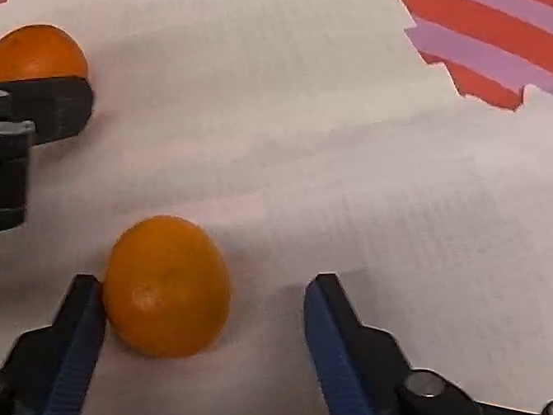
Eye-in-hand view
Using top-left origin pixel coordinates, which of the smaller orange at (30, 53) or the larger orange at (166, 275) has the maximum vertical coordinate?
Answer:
The larger orange
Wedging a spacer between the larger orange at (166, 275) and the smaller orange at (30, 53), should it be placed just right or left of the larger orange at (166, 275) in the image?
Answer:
Left
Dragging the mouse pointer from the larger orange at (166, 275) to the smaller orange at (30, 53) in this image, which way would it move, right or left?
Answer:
Left
